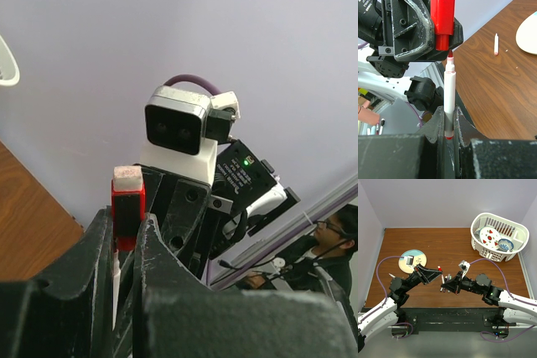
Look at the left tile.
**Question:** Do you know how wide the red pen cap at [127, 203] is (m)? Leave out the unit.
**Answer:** 0.014

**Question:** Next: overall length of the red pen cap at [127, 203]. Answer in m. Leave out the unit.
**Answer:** 0.038

